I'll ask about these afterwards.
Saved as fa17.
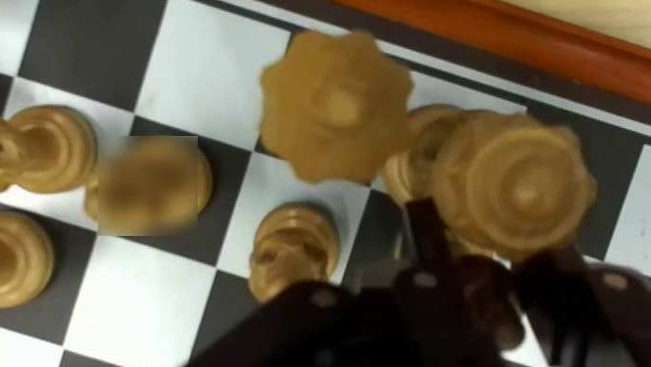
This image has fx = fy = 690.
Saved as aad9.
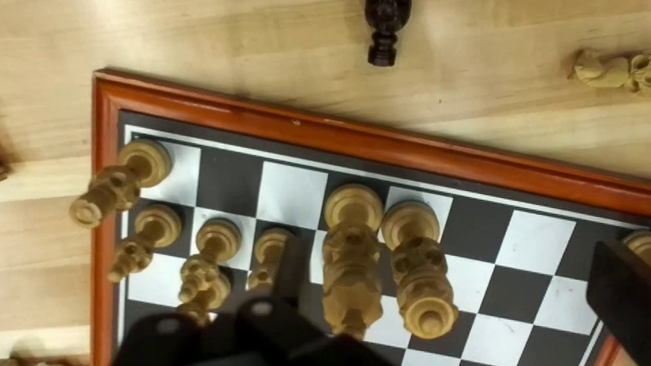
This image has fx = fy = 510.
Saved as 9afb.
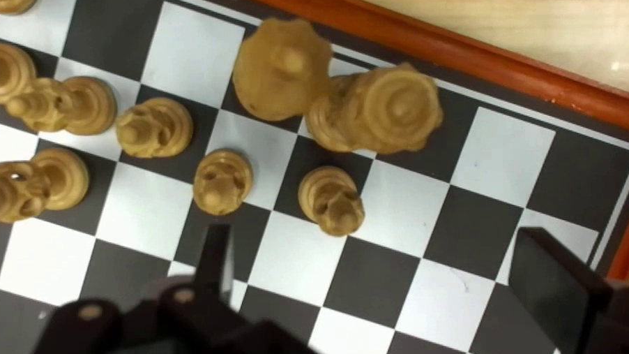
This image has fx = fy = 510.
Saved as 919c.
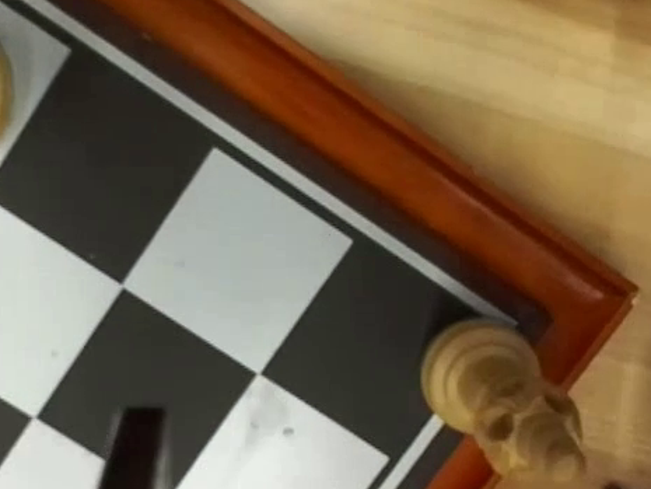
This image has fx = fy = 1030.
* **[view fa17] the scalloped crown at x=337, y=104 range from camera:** 0.096 m
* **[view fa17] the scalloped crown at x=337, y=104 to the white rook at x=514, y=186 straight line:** 0.045 m
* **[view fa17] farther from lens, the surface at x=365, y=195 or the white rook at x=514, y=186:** the surface at x=365, y=195
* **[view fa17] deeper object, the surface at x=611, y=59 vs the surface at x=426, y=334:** the surface at x=611, y=59
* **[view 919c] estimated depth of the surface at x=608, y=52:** 0.270 m
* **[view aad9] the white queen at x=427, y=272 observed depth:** 0.243 m
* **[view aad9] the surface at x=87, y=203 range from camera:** 0.259 m
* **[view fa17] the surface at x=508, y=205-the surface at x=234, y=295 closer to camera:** the surface at x=508, y=205
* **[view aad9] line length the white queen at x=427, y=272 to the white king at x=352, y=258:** 0.037 m
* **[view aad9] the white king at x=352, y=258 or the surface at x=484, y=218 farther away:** the surface at x=484, y=218
